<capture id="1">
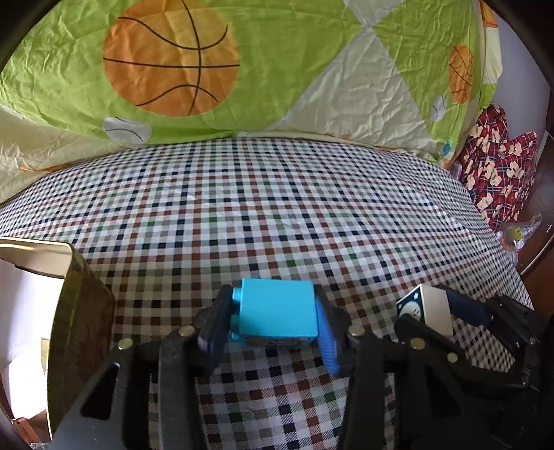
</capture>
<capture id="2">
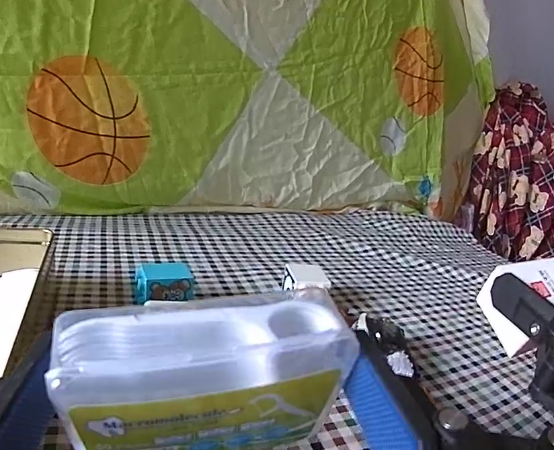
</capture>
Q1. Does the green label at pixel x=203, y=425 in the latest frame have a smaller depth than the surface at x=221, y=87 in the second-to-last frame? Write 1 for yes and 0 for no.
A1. 1

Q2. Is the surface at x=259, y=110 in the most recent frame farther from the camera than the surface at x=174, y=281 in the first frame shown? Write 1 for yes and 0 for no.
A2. 1

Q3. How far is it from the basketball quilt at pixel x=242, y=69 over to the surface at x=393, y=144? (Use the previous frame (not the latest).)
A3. 31 cm

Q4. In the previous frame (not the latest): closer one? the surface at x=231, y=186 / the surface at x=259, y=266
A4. the surface at x=259, y=266

